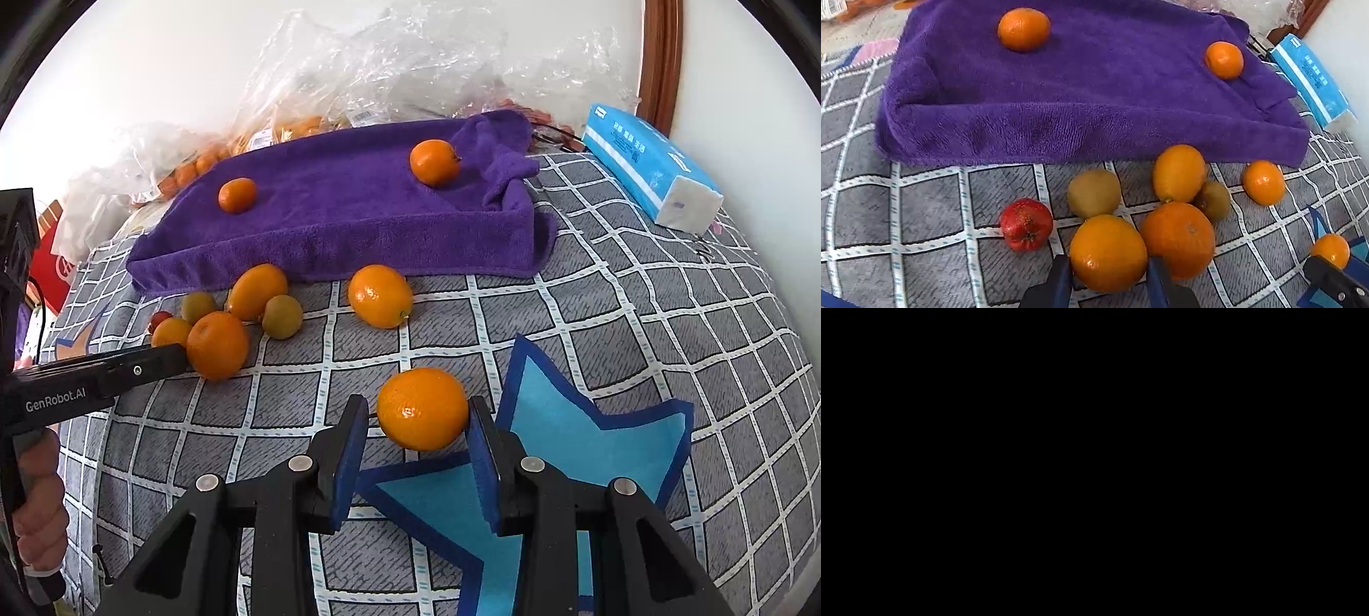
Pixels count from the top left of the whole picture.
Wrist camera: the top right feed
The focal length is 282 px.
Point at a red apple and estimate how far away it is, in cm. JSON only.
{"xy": [1027, 224], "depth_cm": 11.7}
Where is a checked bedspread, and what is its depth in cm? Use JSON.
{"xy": [930, 222], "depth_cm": 11.8}
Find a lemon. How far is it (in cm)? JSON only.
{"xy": [1178, 173], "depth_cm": 15.1}
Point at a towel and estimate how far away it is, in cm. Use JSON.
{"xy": [1095, 89], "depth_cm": 19.5}
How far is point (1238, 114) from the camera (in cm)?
23.8
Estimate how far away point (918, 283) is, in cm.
10.1
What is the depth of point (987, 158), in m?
0.136
